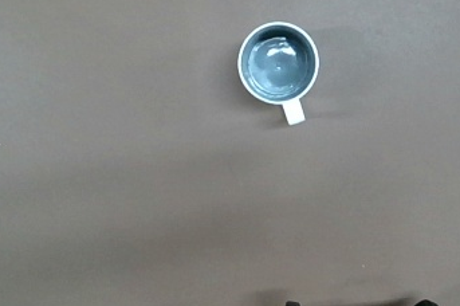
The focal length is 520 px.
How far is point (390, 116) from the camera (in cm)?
62.4
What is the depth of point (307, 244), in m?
0.648
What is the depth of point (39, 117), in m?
0.634
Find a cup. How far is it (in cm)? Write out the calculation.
Location: (279, 57)
Endpoints: (238, 58), (314, 81)
Apparent span = sqrt((314 - 238)^2 + (81 - 58)^2) = 79 px
Actual span ≈ 8.8 cm
Distance = focal length * actual span / apparent span = 520 * 8.8 / 79 = 57.9 cm
